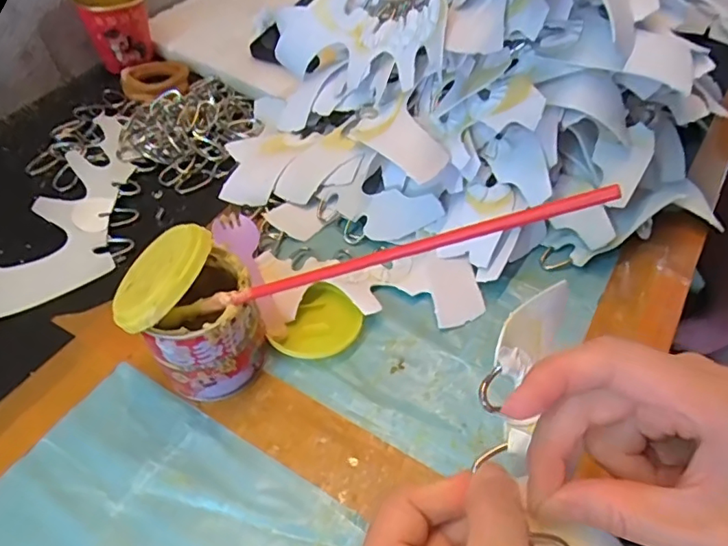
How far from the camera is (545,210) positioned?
0.215 meters

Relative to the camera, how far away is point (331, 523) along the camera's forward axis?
0.282m

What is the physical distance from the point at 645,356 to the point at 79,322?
339 millimetres

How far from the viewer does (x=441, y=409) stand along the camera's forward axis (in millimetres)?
321

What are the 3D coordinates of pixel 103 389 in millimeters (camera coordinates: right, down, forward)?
(-161, 72, 331)

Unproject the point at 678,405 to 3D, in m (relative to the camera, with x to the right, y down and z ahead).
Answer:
(0.104, 0.044, 0.180)

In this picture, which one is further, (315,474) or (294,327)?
(294,327)

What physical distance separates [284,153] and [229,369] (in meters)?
0.208

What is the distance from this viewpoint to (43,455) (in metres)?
0.305

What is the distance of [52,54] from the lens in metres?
0.530

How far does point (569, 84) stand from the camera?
345mm

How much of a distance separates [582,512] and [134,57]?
0.561 m

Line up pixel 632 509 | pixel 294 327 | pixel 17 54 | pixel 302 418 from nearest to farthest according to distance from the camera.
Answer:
pixel 632 509 < pixel 302 418 < pixel 294 327 < pixel 17 54

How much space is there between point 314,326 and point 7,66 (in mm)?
405

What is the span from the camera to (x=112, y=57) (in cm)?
54.2

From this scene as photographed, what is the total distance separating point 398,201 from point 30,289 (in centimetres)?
26.7

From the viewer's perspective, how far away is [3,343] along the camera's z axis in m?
0.355

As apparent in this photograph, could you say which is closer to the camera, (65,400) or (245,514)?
(245,514)

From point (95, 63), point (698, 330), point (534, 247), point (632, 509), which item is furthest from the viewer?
point (698, 330)

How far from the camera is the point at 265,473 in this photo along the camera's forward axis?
29.8cm

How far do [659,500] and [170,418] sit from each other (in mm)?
253

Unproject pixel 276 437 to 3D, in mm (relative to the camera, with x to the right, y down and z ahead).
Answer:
(-50, 95, 311)

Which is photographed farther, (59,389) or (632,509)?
(59,389)
